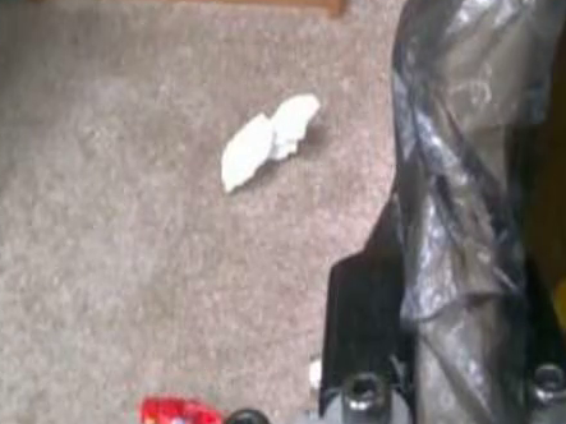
Who's farther from the camera here, the red scrap at pixel [180, 423] or the white scrap at pixel [270, 137]?
The white scrap.
Estimate the real-world distance between the white scrap at pixel [270, 137] and the red scrap at pixel [180, 423]. Report lengths in inches. Round it. Write numbers in words.
Ten inches.
Is the spot at pixel [137, 413] in front of the spot at pixel [182, 88], as seen from the camera? Answer yes or no.
Yes.
